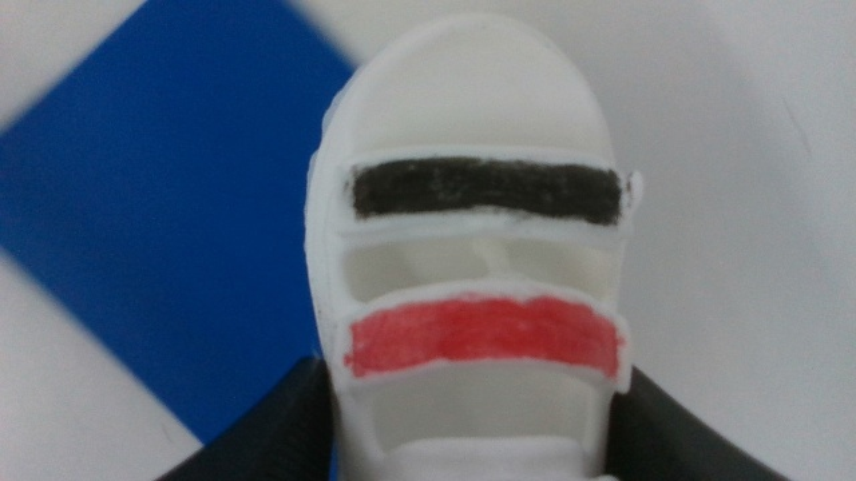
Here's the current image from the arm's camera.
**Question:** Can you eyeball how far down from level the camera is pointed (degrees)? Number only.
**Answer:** 79

